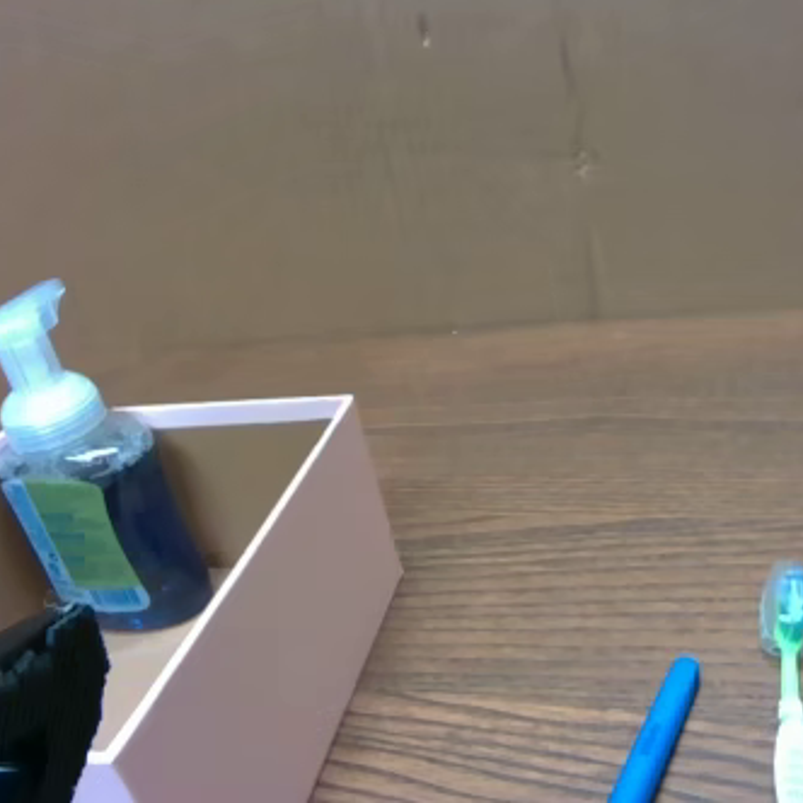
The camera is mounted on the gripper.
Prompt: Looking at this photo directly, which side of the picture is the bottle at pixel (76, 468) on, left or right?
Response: left

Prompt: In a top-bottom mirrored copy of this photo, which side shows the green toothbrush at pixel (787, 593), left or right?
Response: right

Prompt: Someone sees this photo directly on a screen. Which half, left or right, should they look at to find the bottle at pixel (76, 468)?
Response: left

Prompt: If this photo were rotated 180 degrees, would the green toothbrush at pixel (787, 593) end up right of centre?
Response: no

